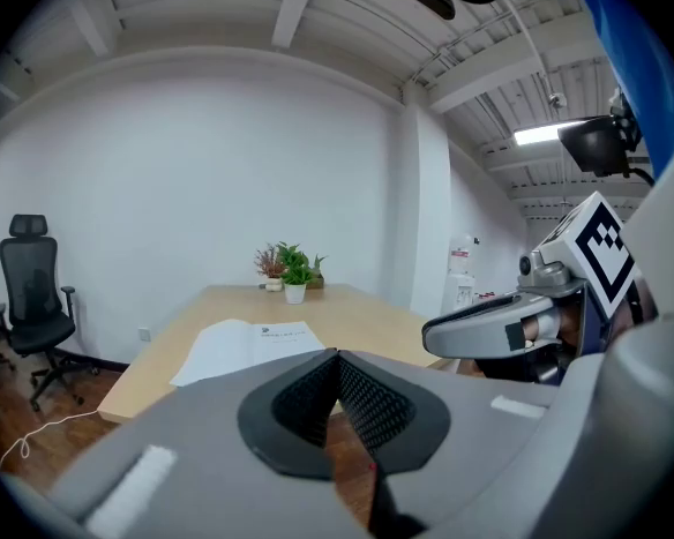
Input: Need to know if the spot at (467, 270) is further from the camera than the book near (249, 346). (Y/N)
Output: Y
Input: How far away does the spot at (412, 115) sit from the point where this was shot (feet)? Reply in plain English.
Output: It's roughly 4.3 feet from the lens.
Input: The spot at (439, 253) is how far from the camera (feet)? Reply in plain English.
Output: Approximately 5.1 feet.
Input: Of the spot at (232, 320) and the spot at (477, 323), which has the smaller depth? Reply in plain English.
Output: I'd say the spot at (477, 323).
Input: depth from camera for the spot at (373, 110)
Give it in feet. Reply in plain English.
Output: Its depth is about 4.4 feet.
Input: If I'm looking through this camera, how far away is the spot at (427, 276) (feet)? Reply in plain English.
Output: It's about 5.0 feet away.
